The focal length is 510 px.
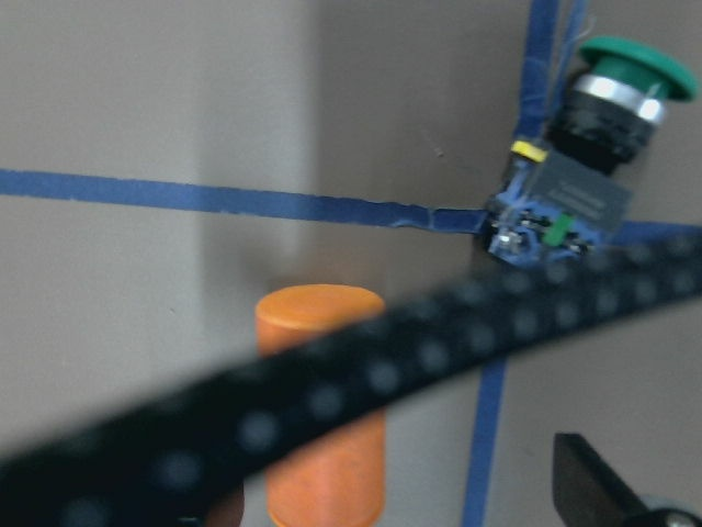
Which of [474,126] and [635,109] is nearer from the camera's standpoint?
[635,109]

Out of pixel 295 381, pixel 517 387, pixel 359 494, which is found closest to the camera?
pixel 295 381

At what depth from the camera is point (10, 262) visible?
0.202 metres

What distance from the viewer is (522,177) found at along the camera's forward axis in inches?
6.43

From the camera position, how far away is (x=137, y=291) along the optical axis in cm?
20.4

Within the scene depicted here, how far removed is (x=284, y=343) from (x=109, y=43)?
0.125 m

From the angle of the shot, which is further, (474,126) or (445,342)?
(474,126)

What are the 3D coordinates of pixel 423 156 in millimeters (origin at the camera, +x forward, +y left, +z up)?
(189, -26, 41)

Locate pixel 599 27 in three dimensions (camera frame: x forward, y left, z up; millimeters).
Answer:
(178, -86, 83)

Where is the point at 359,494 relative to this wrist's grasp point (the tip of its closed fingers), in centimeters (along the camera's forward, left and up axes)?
(1.9, 1.1, -2.3)

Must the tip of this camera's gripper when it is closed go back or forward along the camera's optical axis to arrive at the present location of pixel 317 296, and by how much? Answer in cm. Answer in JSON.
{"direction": "forward", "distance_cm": 2.4}

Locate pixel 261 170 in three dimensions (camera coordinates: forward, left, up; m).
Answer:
(0.191, 0.035, 0.036)

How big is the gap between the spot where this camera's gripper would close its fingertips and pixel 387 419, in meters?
0.055

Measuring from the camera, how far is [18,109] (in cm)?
18.8

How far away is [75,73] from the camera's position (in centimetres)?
18.5

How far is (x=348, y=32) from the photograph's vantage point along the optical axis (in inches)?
7.07

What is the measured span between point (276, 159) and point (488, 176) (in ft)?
0.260

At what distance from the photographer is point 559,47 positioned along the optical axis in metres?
0.179

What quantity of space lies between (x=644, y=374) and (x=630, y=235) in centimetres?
5.9

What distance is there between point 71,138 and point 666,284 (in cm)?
23.3

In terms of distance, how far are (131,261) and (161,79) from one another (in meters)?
0.070

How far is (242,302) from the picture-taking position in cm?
20.4

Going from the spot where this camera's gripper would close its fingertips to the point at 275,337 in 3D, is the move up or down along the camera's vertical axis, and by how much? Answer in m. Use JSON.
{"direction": "up", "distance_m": 0.033}

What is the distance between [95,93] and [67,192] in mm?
39

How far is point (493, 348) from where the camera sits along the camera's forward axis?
0.171 m

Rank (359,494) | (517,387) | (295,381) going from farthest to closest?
(517,387) → (359,494) → (295,381)

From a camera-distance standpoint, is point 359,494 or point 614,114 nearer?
point 614,114
